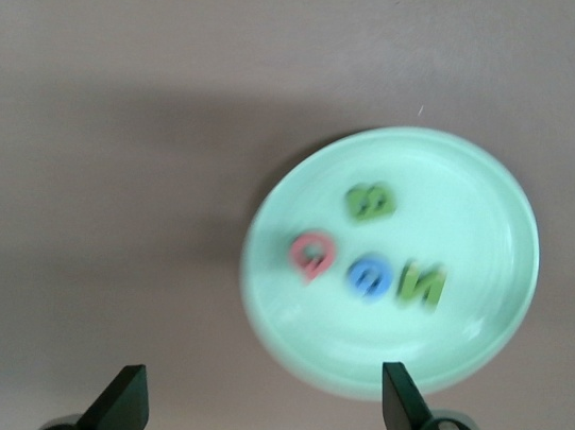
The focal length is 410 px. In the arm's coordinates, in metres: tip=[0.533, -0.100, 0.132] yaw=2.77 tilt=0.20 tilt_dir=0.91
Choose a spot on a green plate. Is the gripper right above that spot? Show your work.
Green plate: pixel (415, 199)
Going straight down, the gripper lands at: (284, 249)
Offset right in the image ~ 0.089 m
Offset up in the image ~ 0.036 m
Image right, in the arm's axes = (cos(yaw), sin(yaw)) = (cos(2.77), sin(2.77)) = (-0.932, 0.363)
Image up, in the arm's axes = (-sin(yaw), cos(yaw)) = (-0.363, -0.932)
Move = offset right * image right + offset up * image up = 0.089 * (-0.932, 0.363) + 0.036 * (-0.363, -0.932) = (-0.096, -0.001) m
Goal = tip + move = (0.533, -0.100) + (-0.096, -0.001) = (0.437, -0.101) m
Distance to move = sqrt((-0.096)**2 + (-0.001)**2) = 0.096 m
Lined up (within 0.02 m)? 0.096 >= 0.02, so no
